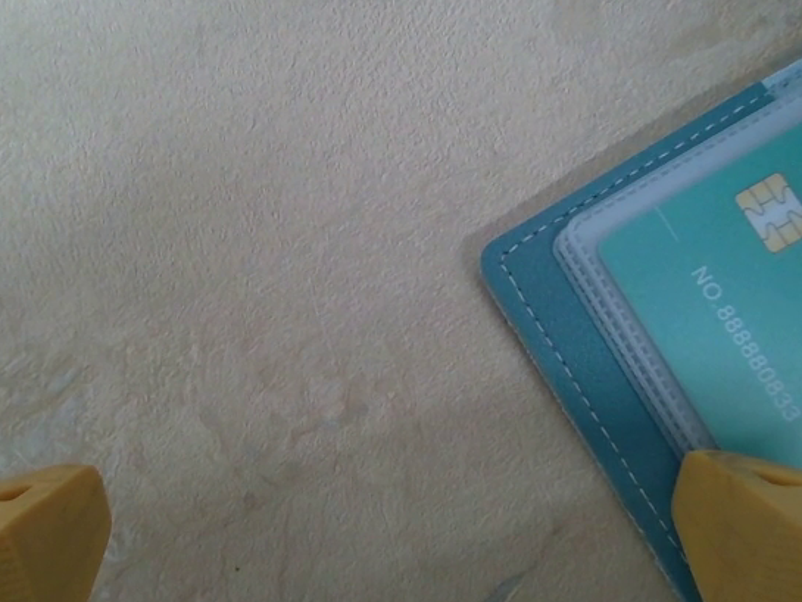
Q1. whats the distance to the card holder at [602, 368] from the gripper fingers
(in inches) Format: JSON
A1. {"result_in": 1.7}

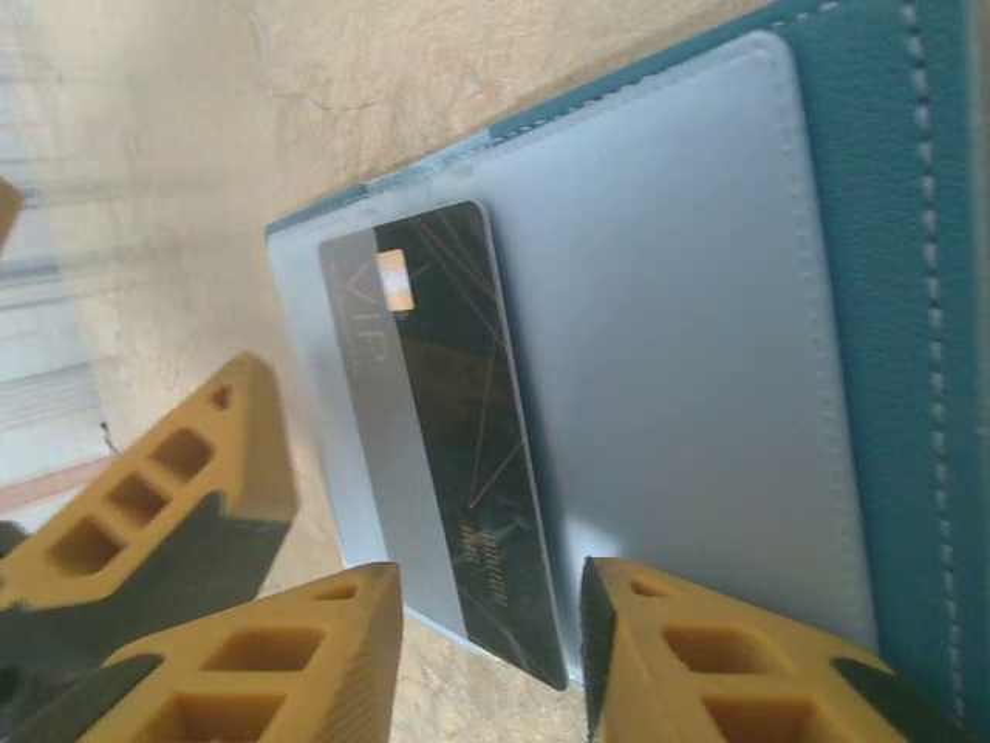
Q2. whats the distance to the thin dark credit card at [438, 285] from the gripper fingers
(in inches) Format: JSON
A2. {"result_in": 2.0}

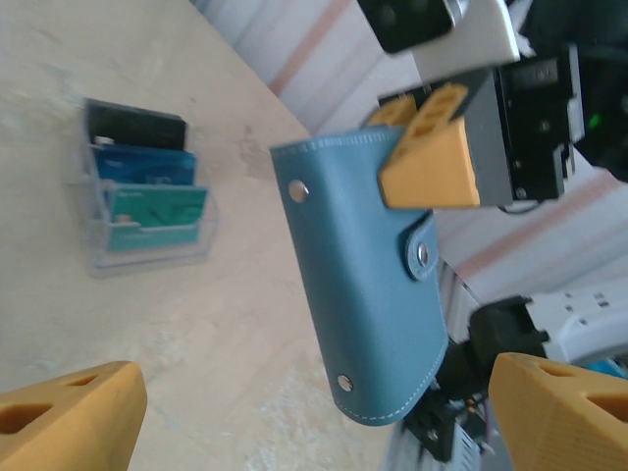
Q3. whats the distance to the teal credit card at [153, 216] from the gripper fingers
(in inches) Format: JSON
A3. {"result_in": 10.5}

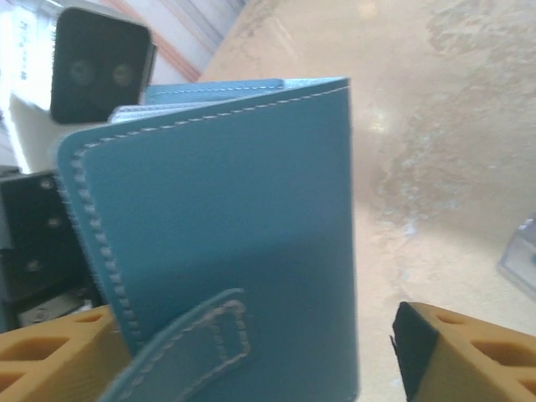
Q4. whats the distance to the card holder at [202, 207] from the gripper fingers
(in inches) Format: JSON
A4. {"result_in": 1.7}

